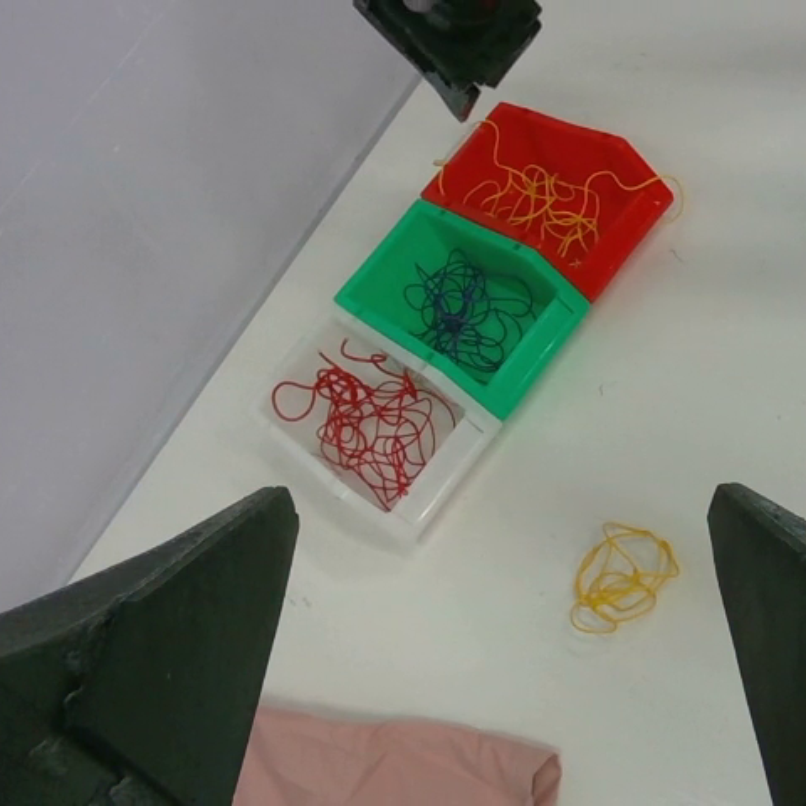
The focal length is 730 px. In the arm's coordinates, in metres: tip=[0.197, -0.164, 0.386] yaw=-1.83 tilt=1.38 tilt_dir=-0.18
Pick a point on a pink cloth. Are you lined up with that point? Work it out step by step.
Pink cloth: pixel (323, 763)
Going straight down, the gripper lands at: (725, 687)
Offset right in the image ≈ -0.274 m
Offset up in the image ≈ -0.041 m
Image right, in the arm's axes = (cos(yaw), sin(yaw)) = (cos(-1.83), sin(-1.83)) = (-0.256, -0.967)
Image up, in the arm's axes = (-sin(yaw), cos(yaw)) = (0.967, -0.256)
Move = offset right × image right + offset up × image up = -0.274 × (-0.256, -0.967) + (-0.041) × (0.967, -0.256) = (0.030, 0.275) m
Goal = tip + move = (0.197, -0.164) + (0.030, 0.275) = (0.227, 0.111) m
Distance to move = √(0.030² + 0.275²) = 0.277 m
Lined up (within 0.02 m)? 0.277 ≥ 0.02, so no
